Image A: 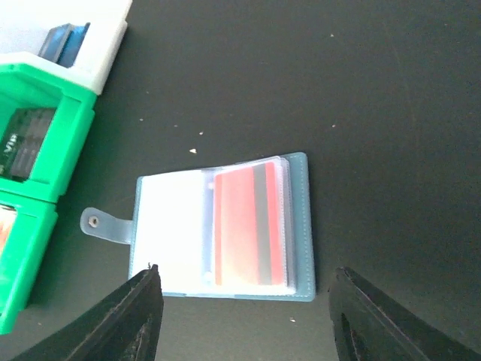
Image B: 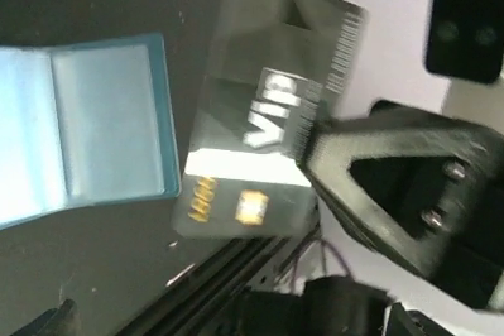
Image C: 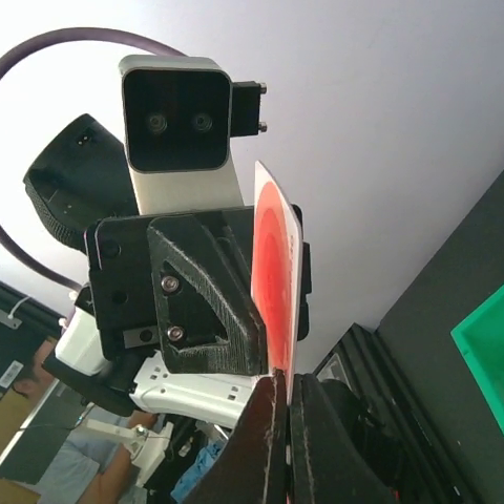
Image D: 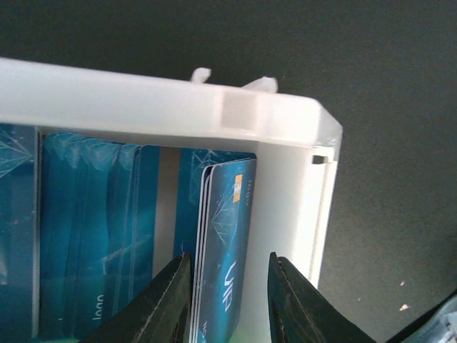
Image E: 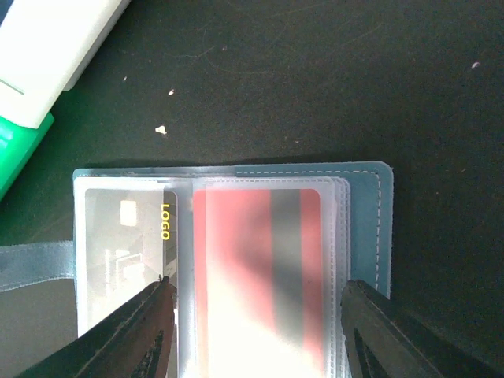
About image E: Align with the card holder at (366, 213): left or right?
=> right
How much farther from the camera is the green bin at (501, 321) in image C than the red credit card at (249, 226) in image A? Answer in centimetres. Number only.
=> 17.4
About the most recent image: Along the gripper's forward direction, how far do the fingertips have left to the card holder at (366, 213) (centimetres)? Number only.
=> 1.5
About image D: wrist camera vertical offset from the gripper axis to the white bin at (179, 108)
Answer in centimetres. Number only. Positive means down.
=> -5.8
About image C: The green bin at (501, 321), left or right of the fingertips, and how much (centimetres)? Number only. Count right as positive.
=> 20.7
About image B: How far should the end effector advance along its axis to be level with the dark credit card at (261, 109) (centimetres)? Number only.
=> 8.2
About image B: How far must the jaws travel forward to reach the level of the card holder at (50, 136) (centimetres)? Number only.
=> 20.5
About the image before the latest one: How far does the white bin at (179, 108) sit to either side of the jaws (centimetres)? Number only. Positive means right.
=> -1.1
